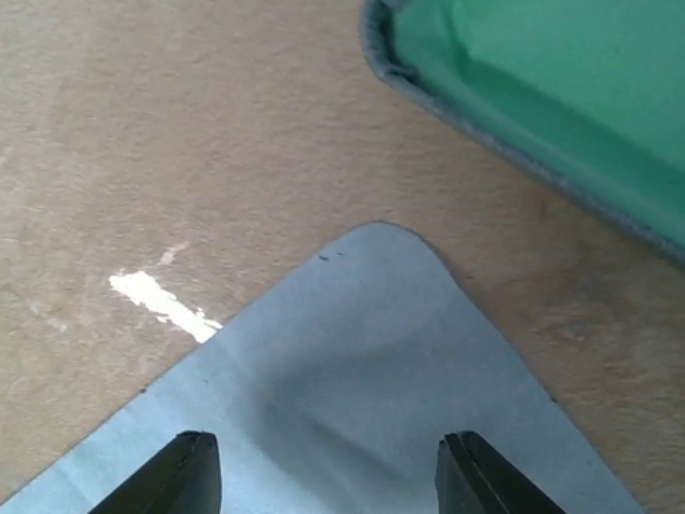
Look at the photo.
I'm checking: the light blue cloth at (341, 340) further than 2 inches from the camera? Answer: Yes.
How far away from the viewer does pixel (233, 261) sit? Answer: 4.0 inches.
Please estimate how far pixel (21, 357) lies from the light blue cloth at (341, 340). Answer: 2.7 inches.
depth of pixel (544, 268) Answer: 3.6 inches.
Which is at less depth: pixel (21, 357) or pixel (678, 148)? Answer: Pixel (678, 148).
